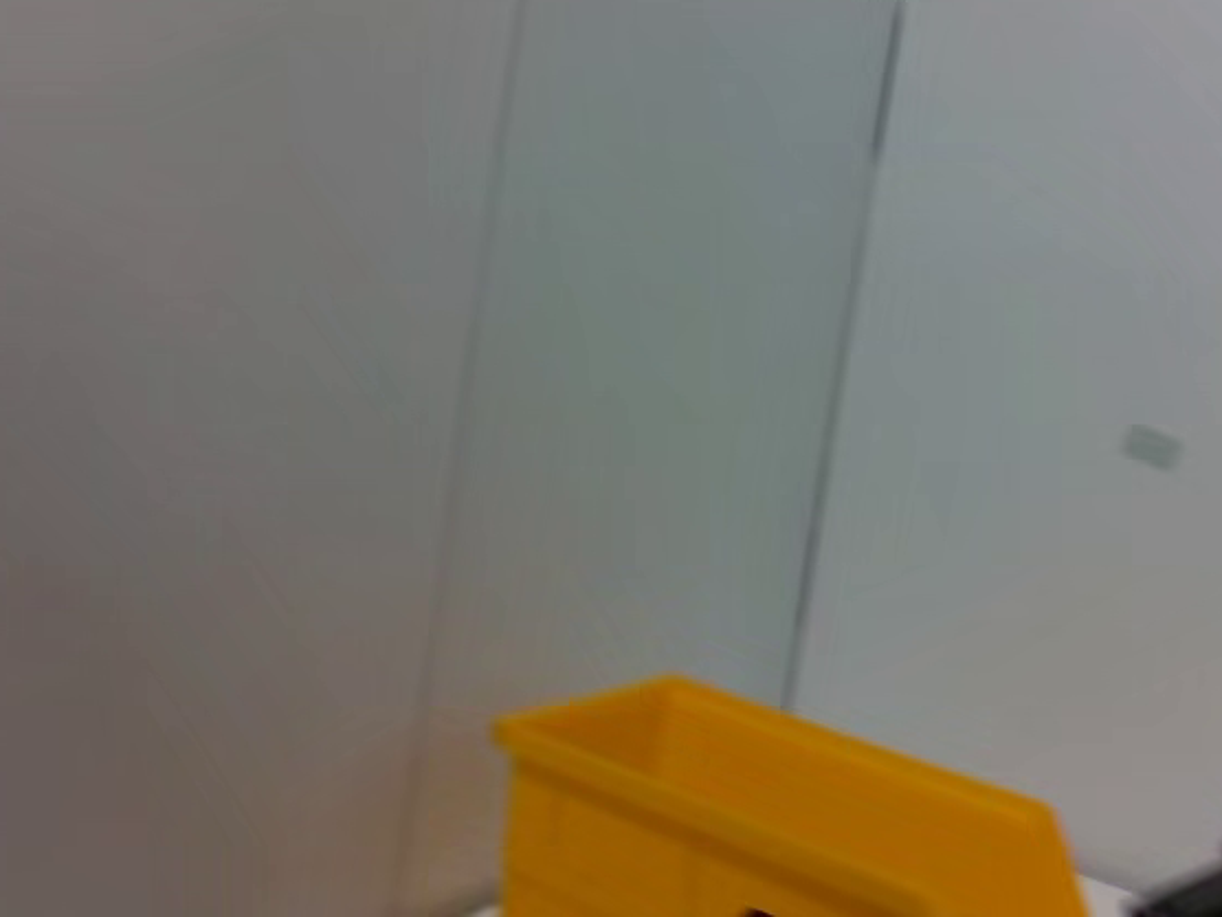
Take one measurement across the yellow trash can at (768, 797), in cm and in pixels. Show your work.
True size: about 21.2 cm
Endpoints: (508, 797), (1027, 797)
Size in pixels = 1027 - 508 = 519 px
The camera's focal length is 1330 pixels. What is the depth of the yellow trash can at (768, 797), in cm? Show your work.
Distance from the camera = focal length * true size / size in pixels = 1330 * 21.2 / 519 = 54.3 cm
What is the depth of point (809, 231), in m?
0.841
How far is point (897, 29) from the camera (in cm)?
89.7
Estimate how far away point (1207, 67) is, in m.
0.802
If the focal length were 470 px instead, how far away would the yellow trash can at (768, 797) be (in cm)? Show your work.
Distance from the camera = focal length * true size / size in pixels = 470 * 21.2 / 519 = 19.2 cm
